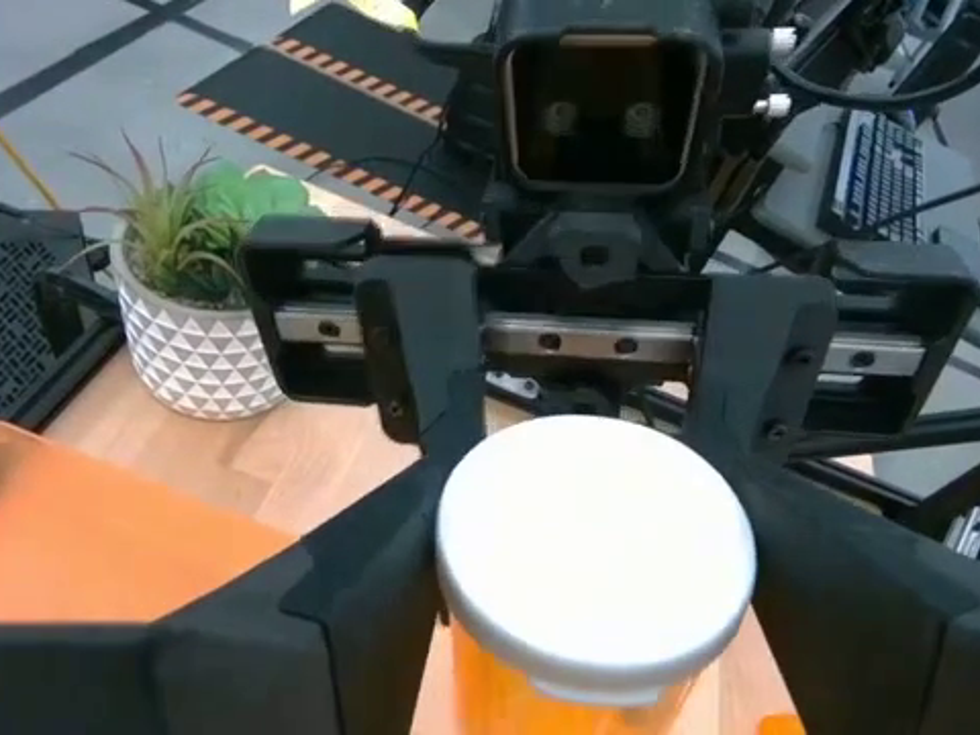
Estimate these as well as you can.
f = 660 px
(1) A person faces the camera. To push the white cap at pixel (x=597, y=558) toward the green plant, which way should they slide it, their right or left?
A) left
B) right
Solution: B
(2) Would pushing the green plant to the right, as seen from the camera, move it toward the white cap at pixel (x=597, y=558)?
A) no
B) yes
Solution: B
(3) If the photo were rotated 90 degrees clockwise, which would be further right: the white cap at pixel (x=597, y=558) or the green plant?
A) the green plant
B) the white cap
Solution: A
